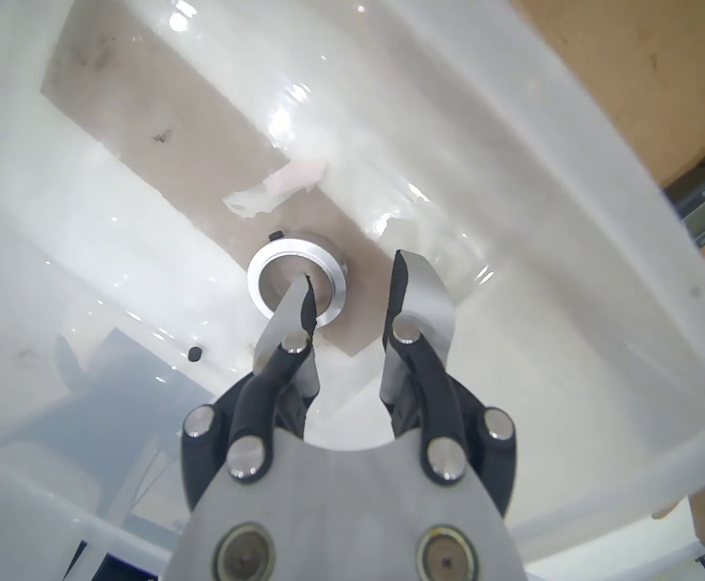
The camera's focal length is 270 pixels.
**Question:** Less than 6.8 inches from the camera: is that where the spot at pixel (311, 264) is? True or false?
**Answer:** true

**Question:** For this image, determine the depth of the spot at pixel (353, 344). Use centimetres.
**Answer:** 15.6 centimetres

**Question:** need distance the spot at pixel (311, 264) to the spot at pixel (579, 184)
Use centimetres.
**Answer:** 12.7 centimetres

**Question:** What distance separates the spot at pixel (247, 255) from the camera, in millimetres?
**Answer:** 136 millimetres

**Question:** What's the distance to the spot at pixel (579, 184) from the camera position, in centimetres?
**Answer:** 11.1 centimetres

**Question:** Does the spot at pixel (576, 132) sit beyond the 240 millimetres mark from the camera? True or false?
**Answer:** false

